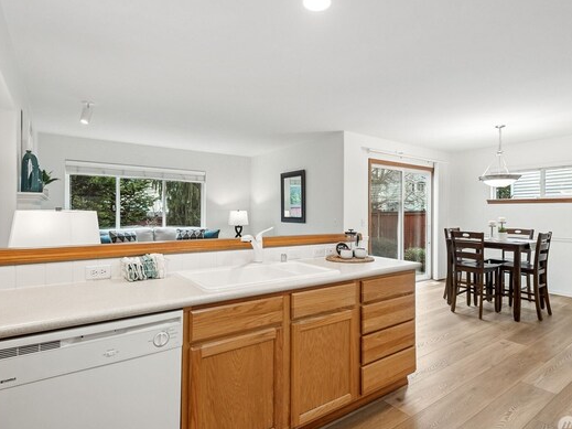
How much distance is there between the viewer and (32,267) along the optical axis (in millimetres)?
1669

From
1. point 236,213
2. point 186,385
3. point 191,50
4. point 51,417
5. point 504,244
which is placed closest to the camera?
point 51,417

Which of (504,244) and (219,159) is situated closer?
(504,244)

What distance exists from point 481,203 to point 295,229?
3.09m

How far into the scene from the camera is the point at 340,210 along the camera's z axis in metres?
4.42

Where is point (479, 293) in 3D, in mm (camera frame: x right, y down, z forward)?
(2202, 897, 3712)

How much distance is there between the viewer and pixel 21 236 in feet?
5.73

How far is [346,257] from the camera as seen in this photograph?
2446mm

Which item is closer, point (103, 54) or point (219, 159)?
point (103, 54)

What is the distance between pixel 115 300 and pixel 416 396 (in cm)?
192

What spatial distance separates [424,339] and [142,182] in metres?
4.83

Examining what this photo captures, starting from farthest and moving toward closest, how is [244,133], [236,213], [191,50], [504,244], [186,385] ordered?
[236,213], [244,133], [504,244], [191,50], [186,385]

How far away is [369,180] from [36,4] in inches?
151

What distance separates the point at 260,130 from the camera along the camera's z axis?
4481 millimetres

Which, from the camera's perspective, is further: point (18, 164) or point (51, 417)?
point (18, 164)

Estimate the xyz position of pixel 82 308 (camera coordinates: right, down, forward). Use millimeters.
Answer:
(-756, 348, 1318)

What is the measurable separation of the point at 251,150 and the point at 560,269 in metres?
5.04

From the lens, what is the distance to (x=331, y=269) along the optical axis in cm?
203

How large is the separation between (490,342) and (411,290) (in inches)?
55.7

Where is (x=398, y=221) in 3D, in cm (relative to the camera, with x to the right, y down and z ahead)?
(180, 10, 529)

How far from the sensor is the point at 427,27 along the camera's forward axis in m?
1.87

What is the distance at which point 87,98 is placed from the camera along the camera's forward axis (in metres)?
3.38

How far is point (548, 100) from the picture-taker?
2.99 meters
